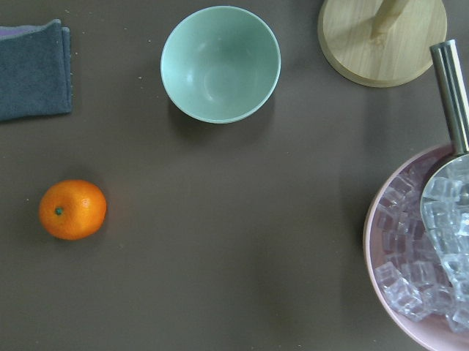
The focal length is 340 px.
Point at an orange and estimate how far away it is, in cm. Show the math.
Pixel: (72, 206)
Edges: (72, 180), (72, 239)
Span in the image = 239 − 180 = 59 px
Physical span ≈ 6.9 cm
Distance = focal length × physical span / span in the image = 340 × 6.9 / 59 = 39.8 cm
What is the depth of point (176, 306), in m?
0.414
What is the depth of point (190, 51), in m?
0.408
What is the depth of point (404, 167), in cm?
30.3
